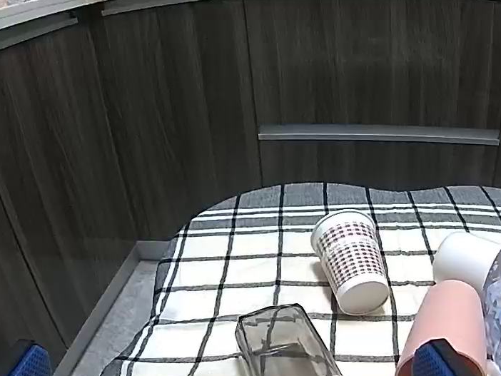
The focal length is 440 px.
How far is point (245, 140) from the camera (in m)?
1.068
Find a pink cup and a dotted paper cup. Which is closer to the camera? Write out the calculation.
Pink cup: pixel (448, 312), depth ≈ 32.1 cm
Dotted paper cup: pixel (345, 238), depth ≈ 43.5 cm
Comparison: 32.1 < 43.5
Closer: pink cup
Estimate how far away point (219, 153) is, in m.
1.103
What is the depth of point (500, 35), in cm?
78.0
